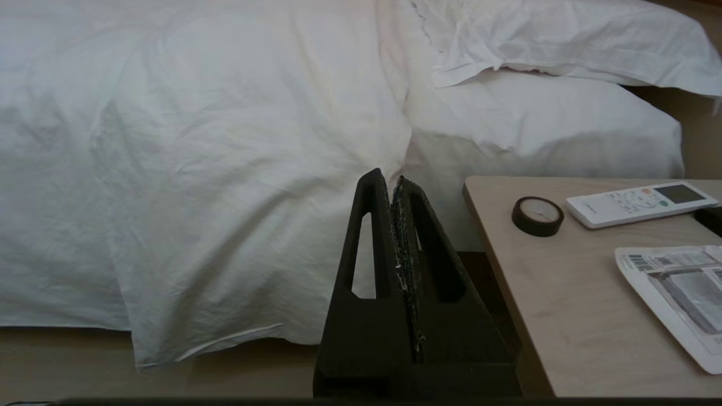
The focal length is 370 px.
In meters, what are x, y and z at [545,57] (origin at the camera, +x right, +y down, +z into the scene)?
(0.300, -0.236, 0.602)

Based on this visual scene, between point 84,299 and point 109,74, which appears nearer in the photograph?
point 109,74

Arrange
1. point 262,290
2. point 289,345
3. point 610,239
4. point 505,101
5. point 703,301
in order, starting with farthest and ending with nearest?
1. point 289,345
2. point 505,101
3. point 262,290
4. point 610,239
5. point 703,301

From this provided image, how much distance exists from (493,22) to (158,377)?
916mm

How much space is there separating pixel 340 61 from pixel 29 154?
448 mm

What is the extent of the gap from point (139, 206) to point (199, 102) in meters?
0.16

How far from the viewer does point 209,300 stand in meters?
0.53

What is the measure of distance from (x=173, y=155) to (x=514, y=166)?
1.504ft

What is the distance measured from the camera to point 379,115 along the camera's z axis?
455 mm

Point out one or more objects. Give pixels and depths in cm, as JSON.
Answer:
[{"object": "printed sheet", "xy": [679, 296], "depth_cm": 34.6}]

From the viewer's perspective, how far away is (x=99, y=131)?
1.544 feet

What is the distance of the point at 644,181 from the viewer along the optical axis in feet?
1.74

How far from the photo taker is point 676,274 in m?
0.36

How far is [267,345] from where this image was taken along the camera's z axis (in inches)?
32.28

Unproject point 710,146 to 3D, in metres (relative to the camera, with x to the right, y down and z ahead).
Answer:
(0.591, -0.096, 0.624)

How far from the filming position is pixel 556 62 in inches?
23.92

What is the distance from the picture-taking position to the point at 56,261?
570 mm

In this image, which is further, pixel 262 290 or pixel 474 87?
pixel 474 87
